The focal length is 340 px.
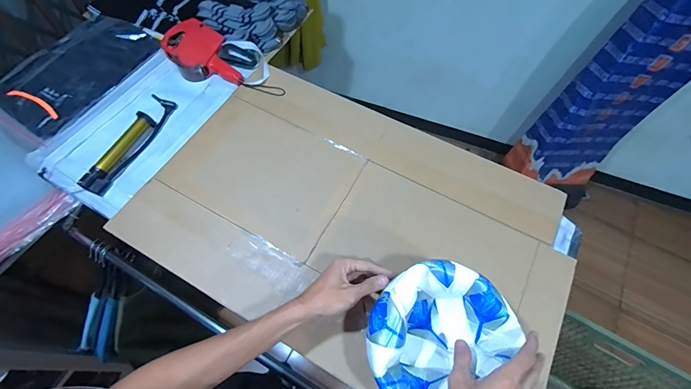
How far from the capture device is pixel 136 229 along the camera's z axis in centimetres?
62.5

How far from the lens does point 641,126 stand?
63.76 inches

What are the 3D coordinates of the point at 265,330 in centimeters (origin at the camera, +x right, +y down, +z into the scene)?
(-11.0, 18.7, 46.6)

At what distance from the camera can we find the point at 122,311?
842 mm

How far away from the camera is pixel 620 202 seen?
1.77m

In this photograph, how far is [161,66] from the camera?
83.4 centimetres

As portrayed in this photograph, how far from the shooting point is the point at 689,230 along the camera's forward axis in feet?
5.62

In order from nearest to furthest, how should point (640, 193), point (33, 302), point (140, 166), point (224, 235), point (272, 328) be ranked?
point (272, 328)
point (224, 235)
point (140, 166)
point (33, 302)
point (640, 193)

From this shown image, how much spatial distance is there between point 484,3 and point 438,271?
4.953ft

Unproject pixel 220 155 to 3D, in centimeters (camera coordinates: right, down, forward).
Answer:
(-26.0, -8.1, 70.8)

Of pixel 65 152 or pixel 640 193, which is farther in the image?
pixel 640 193

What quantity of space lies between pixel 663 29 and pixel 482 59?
2.304ft

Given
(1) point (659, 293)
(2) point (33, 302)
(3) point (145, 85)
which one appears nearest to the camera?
(3) point (145, 85)

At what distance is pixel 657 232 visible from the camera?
67.16 inches

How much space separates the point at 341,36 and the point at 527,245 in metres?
1.57

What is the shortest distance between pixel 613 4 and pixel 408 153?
122.8cm

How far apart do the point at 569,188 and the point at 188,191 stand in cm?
174.6

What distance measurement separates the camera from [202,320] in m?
0.71

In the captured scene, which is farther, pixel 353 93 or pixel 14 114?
pixel 353 93

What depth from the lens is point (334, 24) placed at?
1799 millimetres

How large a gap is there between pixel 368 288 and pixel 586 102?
4.139 feet

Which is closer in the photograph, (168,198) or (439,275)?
(439,275)

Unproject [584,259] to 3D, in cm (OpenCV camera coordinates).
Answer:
(116.5, 31.6, 165.5)
